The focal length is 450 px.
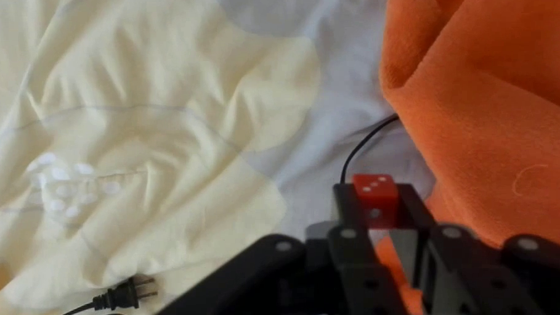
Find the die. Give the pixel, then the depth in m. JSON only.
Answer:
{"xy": [376, 201], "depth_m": 0.152}

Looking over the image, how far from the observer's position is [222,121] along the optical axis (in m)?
0.362

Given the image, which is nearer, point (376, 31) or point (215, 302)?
point (215, 302)

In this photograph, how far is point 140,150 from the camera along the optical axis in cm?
36.6

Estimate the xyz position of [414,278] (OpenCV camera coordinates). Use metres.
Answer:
(0.041, 0.037, 0.135)

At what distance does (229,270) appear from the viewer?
0.109 meters

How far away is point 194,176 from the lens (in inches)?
14.74

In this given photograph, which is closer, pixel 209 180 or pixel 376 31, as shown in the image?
pixel 376 31

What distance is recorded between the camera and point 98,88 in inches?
13.61

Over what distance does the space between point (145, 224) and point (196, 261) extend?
0.175 feet

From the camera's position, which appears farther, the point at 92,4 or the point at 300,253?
the point at 92,4

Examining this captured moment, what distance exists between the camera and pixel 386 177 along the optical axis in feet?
0.541

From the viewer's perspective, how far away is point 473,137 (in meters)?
0.262

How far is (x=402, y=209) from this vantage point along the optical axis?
5.78 inches

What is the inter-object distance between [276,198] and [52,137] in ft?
0.598

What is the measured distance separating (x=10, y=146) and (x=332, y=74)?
0.846 ft

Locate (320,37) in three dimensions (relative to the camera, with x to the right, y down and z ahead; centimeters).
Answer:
(3.1, -9.1, 34.2)

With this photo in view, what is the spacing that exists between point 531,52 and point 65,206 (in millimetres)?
370
